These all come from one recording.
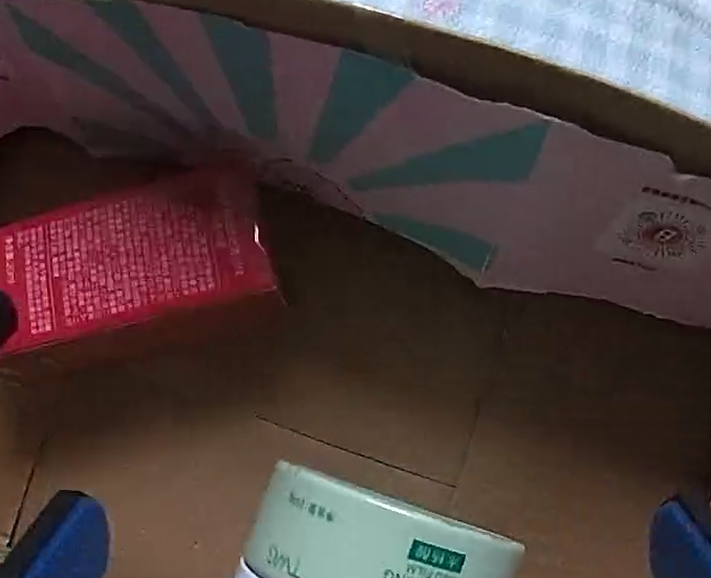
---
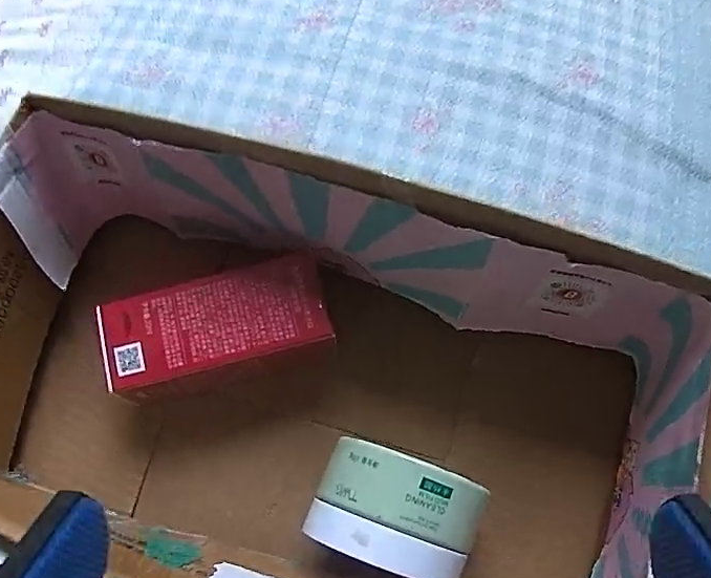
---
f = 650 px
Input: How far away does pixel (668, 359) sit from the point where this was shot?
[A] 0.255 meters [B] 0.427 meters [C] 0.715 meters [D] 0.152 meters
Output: A
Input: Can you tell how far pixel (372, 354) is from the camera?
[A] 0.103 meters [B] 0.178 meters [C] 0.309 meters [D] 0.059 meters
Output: C
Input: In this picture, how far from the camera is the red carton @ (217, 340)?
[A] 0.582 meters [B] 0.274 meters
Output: B
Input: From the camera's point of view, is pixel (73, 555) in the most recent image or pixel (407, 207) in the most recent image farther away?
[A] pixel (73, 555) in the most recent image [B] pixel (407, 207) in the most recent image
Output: B
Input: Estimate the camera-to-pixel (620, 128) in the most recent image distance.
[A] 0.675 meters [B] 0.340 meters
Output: B
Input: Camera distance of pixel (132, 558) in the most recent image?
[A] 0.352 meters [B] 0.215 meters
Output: B
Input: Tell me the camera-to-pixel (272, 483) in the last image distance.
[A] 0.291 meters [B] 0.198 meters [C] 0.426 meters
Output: A
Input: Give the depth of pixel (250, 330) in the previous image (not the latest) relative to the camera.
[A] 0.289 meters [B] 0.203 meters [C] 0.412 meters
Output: B
